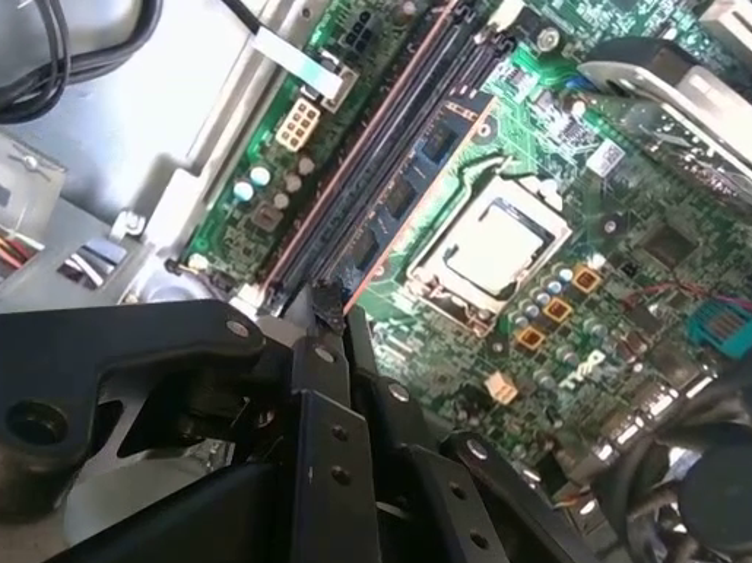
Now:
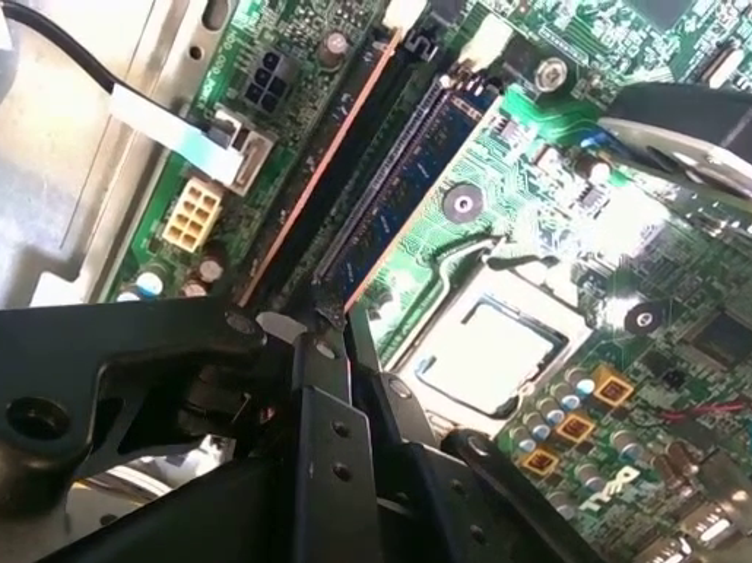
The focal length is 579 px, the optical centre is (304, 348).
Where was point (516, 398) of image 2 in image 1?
[514, 284]
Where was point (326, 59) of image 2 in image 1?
[399, 18]
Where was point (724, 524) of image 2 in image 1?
[668, 400]
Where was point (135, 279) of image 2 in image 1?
[246, 175]
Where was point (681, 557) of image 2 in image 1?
[635, 429]
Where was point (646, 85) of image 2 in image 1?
[606, 40]
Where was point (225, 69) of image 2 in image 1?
[329, 23]
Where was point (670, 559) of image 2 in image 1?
[628, 431]
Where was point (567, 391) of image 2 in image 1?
[552, 279]
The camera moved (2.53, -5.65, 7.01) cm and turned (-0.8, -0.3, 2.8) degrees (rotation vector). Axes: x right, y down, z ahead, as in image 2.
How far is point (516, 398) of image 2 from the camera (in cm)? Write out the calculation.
Same point in image 1: (514, 284)
Lens distortion: small
With the camera's turn undone = (514, 284) rotated by (0.8, 0.3, -2.8) degrees = (514, 265)
Disparity in y = 265 - 398 = -133 px
Pixels from centre = 265 - 348 = -83 px
Depth = (focal length × move down - pixels from centre × move ahead) / disparity = (579 × (-5.65) - (-83) × 7.01) / (-133) = (-3271.35 - (-581.83)) / (-133) = -2689.52 / (-133) = 20.2 cm
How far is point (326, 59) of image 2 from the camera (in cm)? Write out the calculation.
Same point in image 1: (399, 18)
Lens distortion: small
With the camera's turn undone = (399, 18) rotated by (0.8, 0.3, -2.8) degrees = (386, 3)
Disparity in x = 386 - 326 = 60 px
Pixels from centre = 386 - 304 = 82 px
Depth = (focal length × move right - pixels from centre × move ahead) / disparity = (579 × 2.53 - 82 × 7.01) / 60 = (1464.87 - 574.82) / 60 = 890.05 / 60 = 14.8 cm
